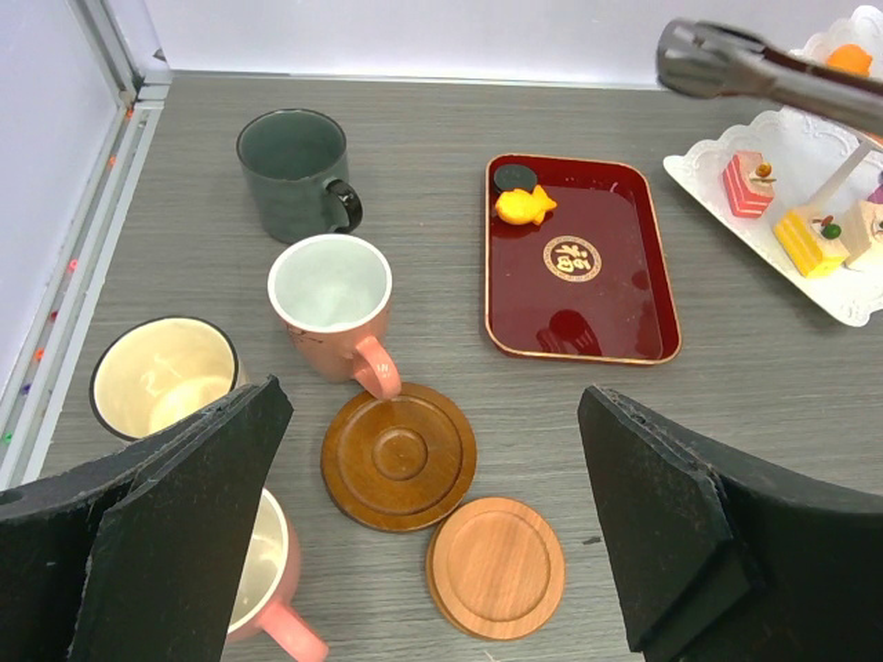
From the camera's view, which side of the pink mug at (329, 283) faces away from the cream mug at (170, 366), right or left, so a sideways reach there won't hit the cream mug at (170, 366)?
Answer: Right.
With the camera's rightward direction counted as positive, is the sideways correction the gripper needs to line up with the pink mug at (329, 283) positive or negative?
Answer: Negative.
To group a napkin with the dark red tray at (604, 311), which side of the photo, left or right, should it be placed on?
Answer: Right.
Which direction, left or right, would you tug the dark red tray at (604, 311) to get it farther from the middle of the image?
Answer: Right.
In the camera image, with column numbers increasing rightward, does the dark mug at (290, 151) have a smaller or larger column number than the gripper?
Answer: Smaller.
